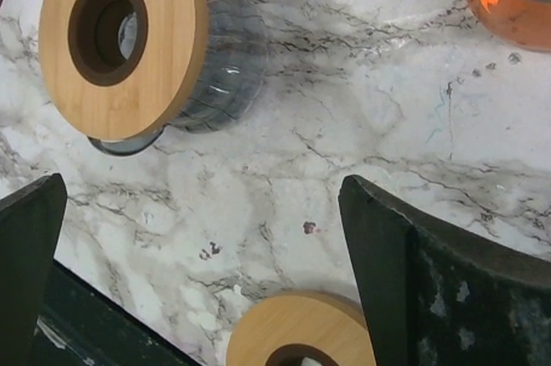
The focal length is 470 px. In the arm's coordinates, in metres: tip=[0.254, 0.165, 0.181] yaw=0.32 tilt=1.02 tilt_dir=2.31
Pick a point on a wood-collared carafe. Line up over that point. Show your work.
Wood-collared carafe: pixel (126, 32)
Spot straight below the gripper: (362, 159)
Offset right in the image ≈ -0.111 m
Offset up in the image ≈ 0.079 m
Image right, in the arm's axes = (cos(yaw), sin(yaw)) = (cos(0.32), sin(0.32)) = (0.949, 0.315)
Image up, in the arm's axes = (-sin(yaw), cos(yaw)) = (-0.315, 0.949)
Move = offset right · image right + offset up · image up = -0.111 · (0.949, 0.315) + 0.079 · (-0.315, 0.949) = (-0.130, 0.040) m
New position = tip + move = (0.254, 0.165) + (-0.130, 0.040) = (0.124, 0.205) m
Distance to move = √((-0.130)² + 0.040²) = 0.136 m
Lined up before moving (within 0.02 m)? 0.136 ≥ 0.02, so no
